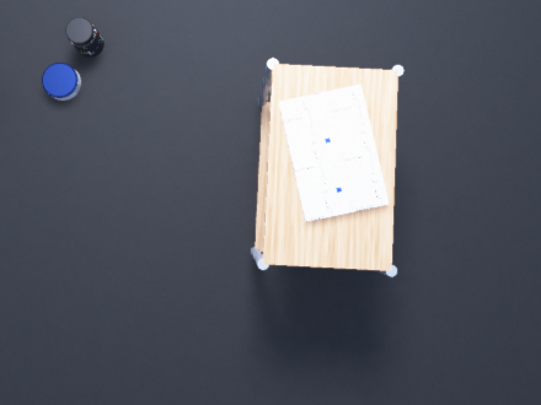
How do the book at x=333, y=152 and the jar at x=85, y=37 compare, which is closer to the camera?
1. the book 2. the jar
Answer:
1.
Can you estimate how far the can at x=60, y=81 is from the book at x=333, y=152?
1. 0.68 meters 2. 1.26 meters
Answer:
1.
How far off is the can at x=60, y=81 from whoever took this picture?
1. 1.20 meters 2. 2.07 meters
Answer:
1.
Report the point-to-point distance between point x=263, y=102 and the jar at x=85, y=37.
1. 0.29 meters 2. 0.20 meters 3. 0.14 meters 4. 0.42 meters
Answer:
4.
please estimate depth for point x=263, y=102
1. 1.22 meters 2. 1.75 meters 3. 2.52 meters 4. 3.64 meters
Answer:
1.
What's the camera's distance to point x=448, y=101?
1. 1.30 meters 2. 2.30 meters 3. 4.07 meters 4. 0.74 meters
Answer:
1.
